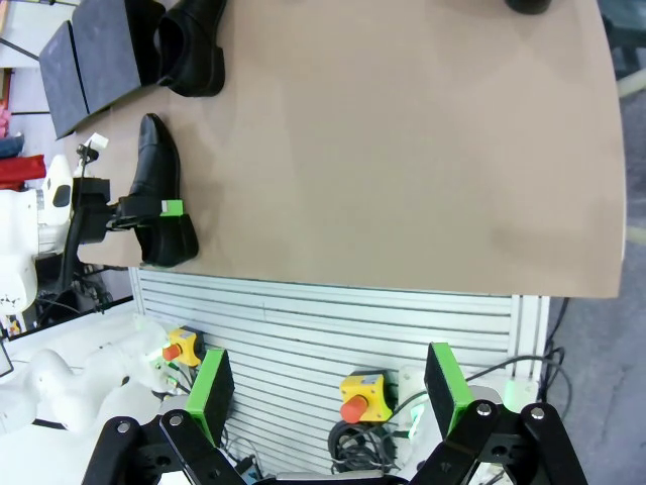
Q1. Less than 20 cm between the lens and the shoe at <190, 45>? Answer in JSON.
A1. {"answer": false}

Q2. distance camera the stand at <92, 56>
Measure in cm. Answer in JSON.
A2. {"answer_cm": 55.0}

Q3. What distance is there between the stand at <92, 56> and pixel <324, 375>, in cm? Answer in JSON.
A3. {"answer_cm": 79.4}

